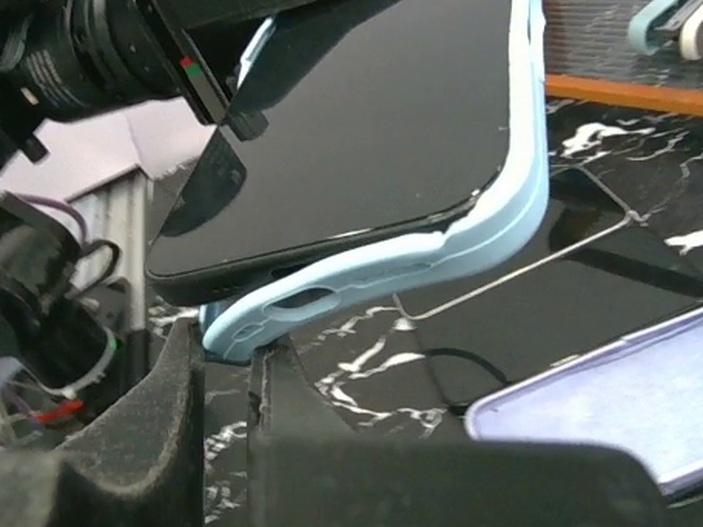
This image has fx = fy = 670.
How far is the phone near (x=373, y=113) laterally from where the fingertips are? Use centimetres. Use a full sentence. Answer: The left/right displacement of the phone near (x=373, y=113) relative to the tool tip is 2.7 centimetres right.
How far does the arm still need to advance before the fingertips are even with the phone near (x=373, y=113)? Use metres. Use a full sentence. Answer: The fingertips would come level with the phone near (x=373, y=113) after a forward move of 0.016 metres.
